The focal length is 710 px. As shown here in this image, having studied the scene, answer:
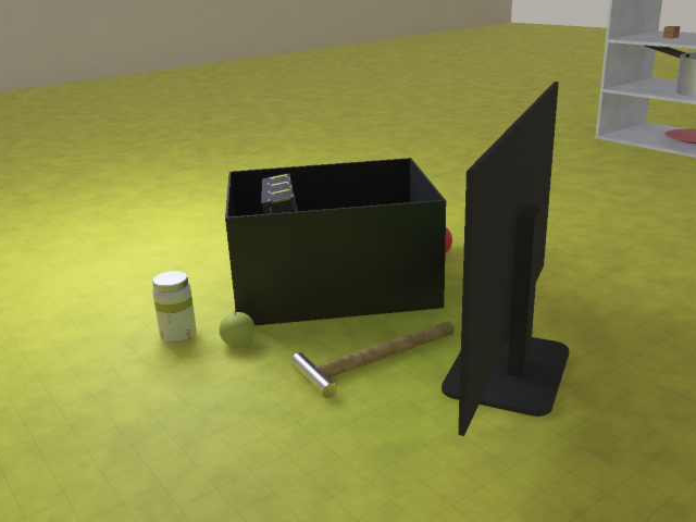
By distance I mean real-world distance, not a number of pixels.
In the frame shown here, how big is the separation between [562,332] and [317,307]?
17.73 inches

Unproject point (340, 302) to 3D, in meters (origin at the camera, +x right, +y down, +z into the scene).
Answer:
(-0.014, 0.080, 1.345)

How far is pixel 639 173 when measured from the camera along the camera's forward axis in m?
2.123

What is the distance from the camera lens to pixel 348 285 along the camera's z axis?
1.333 metres

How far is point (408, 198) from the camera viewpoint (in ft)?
5.238

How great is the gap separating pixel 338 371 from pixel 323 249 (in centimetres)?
24.5

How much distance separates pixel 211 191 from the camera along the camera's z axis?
211.9 centimetres

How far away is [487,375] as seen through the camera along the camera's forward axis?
0.994 meters

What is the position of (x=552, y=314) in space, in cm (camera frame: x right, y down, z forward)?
(38.5, 10.1, 133.9)

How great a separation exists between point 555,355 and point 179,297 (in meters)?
0.655

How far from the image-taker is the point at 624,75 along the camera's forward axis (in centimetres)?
249.6

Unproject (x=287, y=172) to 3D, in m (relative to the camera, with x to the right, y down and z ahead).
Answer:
(-0.131, -0.193, 1.536)

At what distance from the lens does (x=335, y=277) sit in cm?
132.3

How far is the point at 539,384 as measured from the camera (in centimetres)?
111.2

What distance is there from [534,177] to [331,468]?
21.68 inches

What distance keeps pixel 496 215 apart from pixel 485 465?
1.107 feet

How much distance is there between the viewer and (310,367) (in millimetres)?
1150

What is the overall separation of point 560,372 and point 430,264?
321 mm
